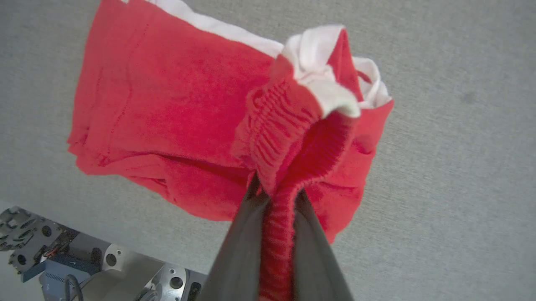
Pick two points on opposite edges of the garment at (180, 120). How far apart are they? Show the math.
True span: about 22.6 cm
Opposite edges: (77, 86), (364, 182)
Span in pixels = sqrt((364 - 77)^2 + (182 - 86)^2) = 303 px
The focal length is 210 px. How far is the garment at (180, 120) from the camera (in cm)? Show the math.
Distance from the camera = focal length * true span / span in pixels = 210 * 22.6 / 303 = 15.7 cm
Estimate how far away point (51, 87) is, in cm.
15.9
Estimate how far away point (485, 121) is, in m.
0.16
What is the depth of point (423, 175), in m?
0.16
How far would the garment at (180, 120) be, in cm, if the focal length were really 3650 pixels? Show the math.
Distance from the camera = focal length * true span / span in pixels = 3650 * 22.6 / 303 = 272.2 cm
